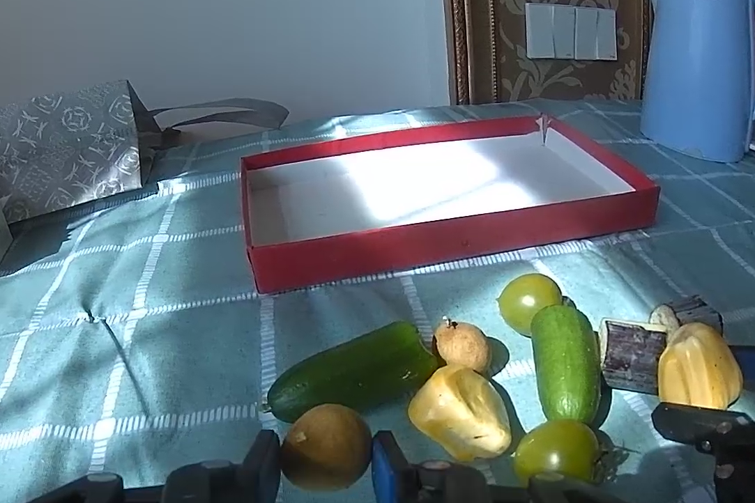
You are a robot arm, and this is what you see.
Relative to where the round fruit at pixel (327, 446) is in the frame, is the green checked cloth at pixel (121, 343) up or down?
Up.
Is the cucumber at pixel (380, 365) narrow enough to fit between fingers with a 6 cm opening? Answer yes or no.
Yes.
Is the green checked cloth at pixel (121, 343) farther from the camera or closer to it than the round fruit at pixel (327, 446)?
Farther.
How does the round fruit at pixel (327, 446) compare with the cucumber in distance from the camera? Answer farther or closer.
Closer.
quick one: does the green checked cloth at pixel (121, 343) move right or left to get to the cucumber?
Right.
Which way along the image's horizontal axis does the green checked cloth at pixel (121, 343) need to go to meet the round fruit at pixel (327, 446)? Reply with left or right.
Right.
To bring the cucumber over to the round fruit at pixel (327, 446), does the robot need to move it down or up in the image?
Down.
